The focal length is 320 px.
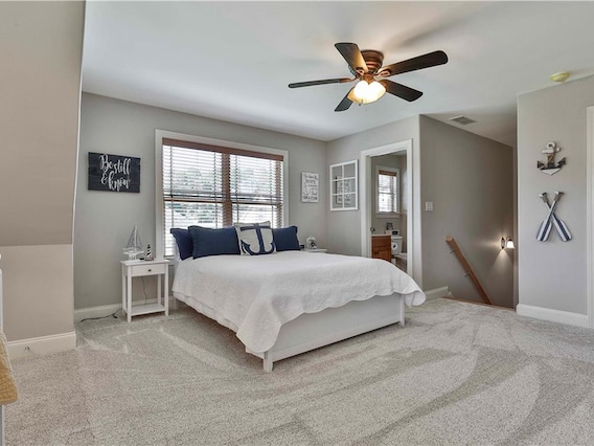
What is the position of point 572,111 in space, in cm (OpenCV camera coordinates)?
(272, -110, 315)

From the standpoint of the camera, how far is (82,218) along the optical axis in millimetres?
3455

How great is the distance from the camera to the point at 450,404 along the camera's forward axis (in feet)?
5.91

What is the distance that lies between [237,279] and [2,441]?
1.51 m

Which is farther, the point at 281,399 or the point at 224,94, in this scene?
the point at 224,94

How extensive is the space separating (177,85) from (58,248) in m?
1.86

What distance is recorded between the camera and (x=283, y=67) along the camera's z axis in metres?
2.87

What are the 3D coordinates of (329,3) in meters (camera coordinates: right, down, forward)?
(0.21, -1.38, 2.04)

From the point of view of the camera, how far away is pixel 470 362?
91.7 inches

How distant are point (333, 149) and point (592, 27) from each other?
11.6 feet

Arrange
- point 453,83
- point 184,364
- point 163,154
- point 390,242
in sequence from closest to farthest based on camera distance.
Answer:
point 184,364 < point 453,83 < point 163,154 < point 390,242

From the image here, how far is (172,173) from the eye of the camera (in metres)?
4.02

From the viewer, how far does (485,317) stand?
3.41 m

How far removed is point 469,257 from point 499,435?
387cm

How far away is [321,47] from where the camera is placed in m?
2.54

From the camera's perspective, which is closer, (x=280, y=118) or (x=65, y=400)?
(x=65, y=400)

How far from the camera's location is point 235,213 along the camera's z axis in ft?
14.8

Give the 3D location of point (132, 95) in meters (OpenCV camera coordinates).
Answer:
(-1.80, -1.39, 3.56)

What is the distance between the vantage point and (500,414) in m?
1.71

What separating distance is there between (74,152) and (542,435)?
3241 millimetres

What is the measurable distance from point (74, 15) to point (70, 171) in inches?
42.2

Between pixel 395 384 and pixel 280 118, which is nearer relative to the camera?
pixel 395 384

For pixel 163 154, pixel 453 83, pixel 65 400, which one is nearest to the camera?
pixel 65 400
